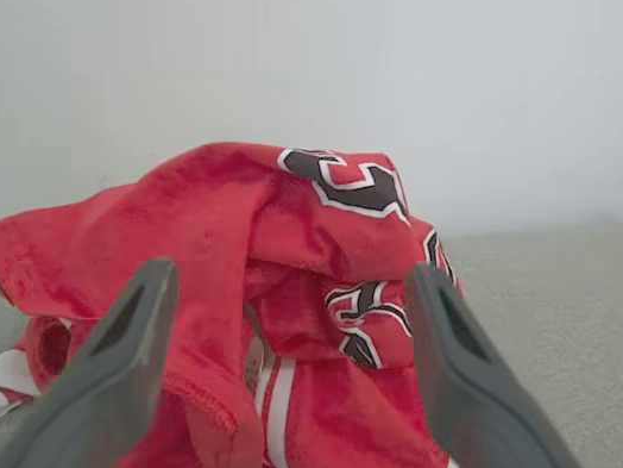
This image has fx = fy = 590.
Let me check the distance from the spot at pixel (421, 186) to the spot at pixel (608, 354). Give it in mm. Roughly 324 millimetres.
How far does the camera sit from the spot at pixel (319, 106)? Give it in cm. Roughly 56.8 centimetres.
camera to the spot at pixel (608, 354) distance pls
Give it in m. Roughly 0.374 metres.
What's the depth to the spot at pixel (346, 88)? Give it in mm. Roughly 571 millimetres.
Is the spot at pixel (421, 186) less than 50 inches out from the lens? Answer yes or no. Yes.
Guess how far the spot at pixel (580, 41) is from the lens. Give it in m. Roughly 0.659 metres.
